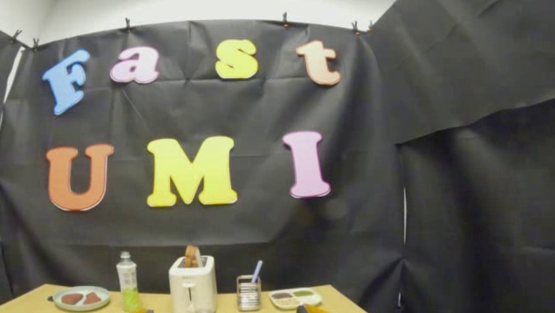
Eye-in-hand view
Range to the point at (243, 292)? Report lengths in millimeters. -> About 753mm from the camera.
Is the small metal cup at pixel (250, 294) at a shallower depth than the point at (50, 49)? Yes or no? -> Yes.
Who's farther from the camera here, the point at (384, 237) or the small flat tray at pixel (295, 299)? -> The point at (384, 237), I'd say.
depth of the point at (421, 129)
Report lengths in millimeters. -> Close to 1041mm.
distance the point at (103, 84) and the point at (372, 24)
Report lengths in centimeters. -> About 143.1cm, straight-line.
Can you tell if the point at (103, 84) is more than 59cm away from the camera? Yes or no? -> Yes.
